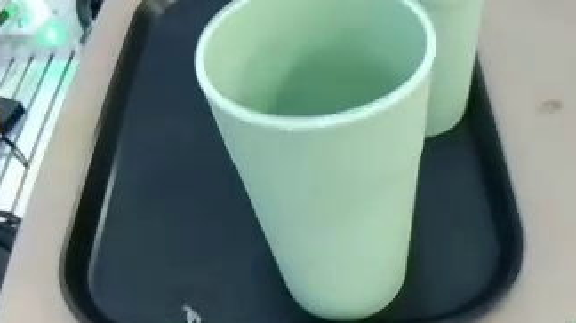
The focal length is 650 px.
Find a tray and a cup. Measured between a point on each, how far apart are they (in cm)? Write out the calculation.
Tray: at (164, 238), depth ≈ 36.9 cm
Cup: at (315, 63), depth ≈ 28.3 cm
Difference in the image plane ≈ 13.3 cm
Depth difference = 36.9 - 28.3 = 8.6 cm
Straight-line distance = √(difference in the image plane² + depth difference²) = √(13.3² + 8.6²) = 15.8 cm
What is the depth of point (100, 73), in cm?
47.1
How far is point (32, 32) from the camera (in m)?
0.727
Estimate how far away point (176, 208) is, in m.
0.382
